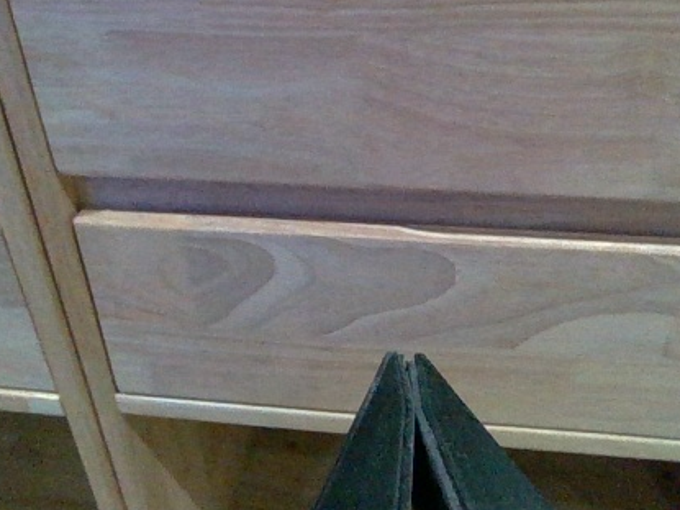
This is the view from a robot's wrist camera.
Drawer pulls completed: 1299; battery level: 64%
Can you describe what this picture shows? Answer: It shows a close view of pale wooden furniture with drawer-like panels and upright posts at the left, with dark pointed gripper fingers in front at the bottom.
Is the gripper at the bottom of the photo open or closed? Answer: The gripper is closed, with its two dark fingertips nearly touching.
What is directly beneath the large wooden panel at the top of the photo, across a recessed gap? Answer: A shorter wooden panel with a curved dip in its top edge is beneath it.
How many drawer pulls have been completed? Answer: 1299 drawer pulls have been completed.
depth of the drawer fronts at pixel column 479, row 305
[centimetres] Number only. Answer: 37.2
